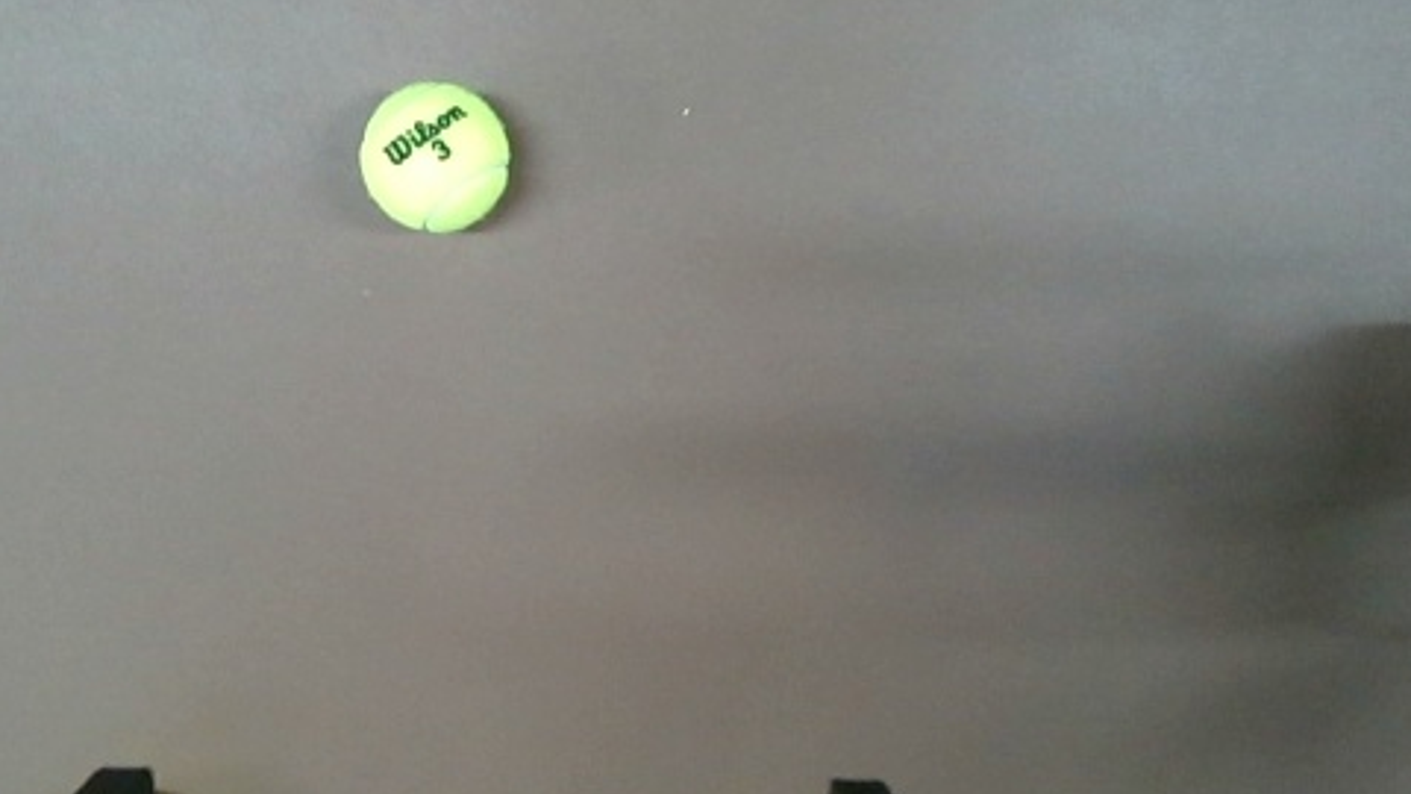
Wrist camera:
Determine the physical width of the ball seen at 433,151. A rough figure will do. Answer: Approx. 3 in.
